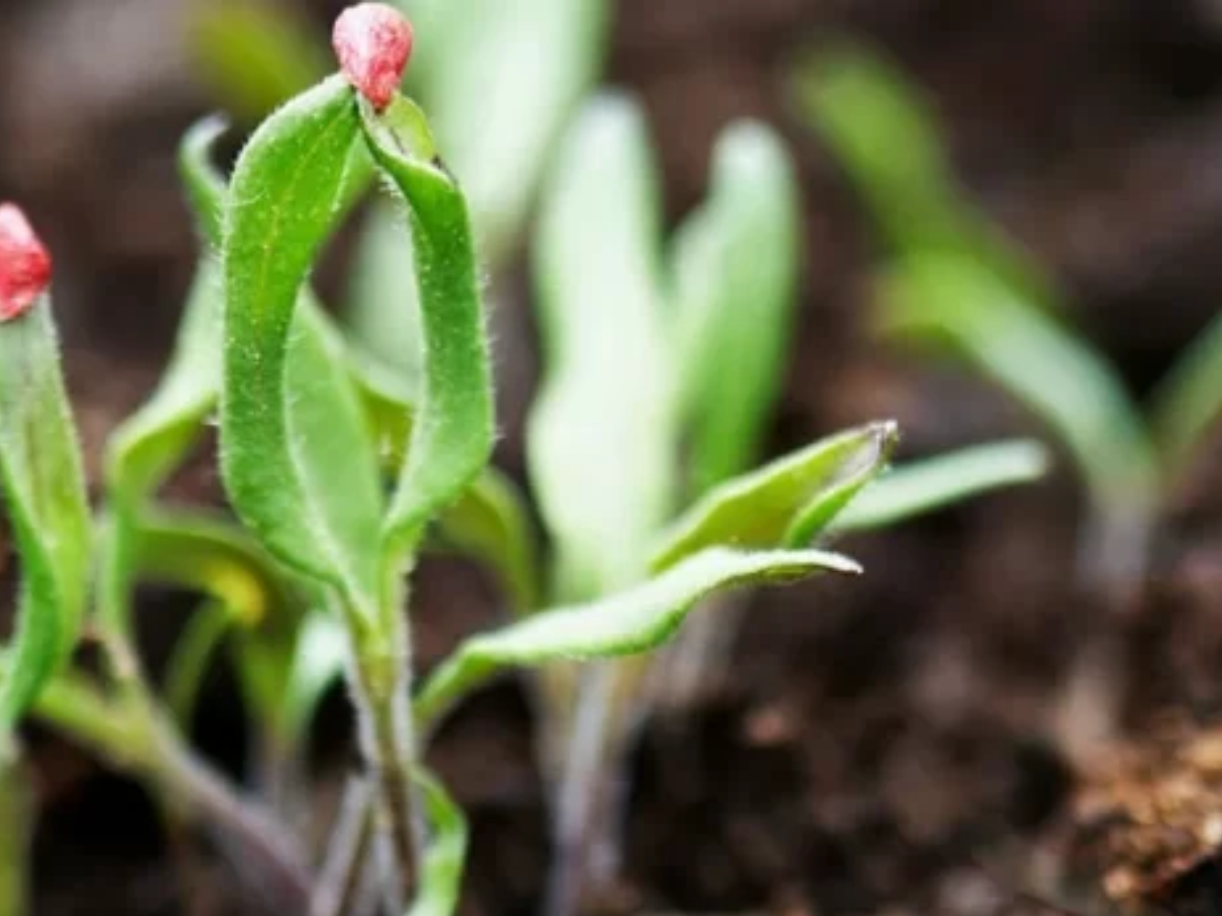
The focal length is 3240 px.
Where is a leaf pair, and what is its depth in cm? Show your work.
Pixel: (320, 405)
Edges: (336, 77), (352, 616)
Size in pixels = sqrt((352 - 336)^2 + (616 - 77)^2) = 539 px
Physical size ≈ 1.9 cm
Depth = focal length * physical size / size in pixels = 3240 * 1.9 / 539 = 11.4 cm
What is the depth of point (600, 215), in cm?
14.5
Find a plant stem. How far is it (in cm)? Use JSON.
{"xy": [576, 811], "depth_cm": 13.8}
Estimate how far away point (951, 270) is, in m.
0.174
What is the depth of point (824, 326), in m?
0.193
